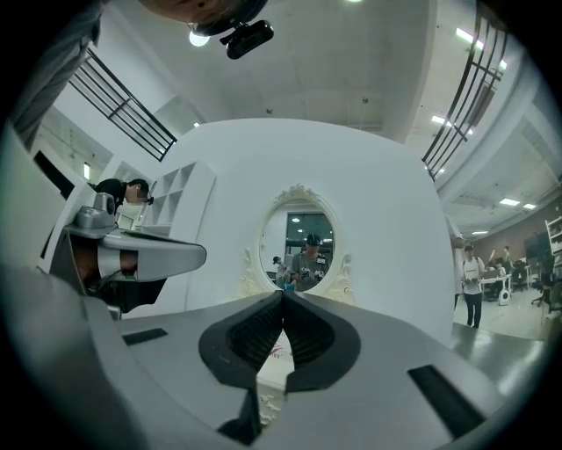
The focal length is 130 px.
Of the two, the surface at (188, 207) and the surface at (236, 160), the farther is the surface at (236, 160).
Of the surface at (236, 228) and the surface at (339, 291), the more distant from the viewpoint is the surface at (236, 228).
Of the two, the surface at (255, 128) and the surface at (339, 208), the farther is the surface at (255, 128).
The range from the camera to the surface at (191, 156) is 1557 mm.
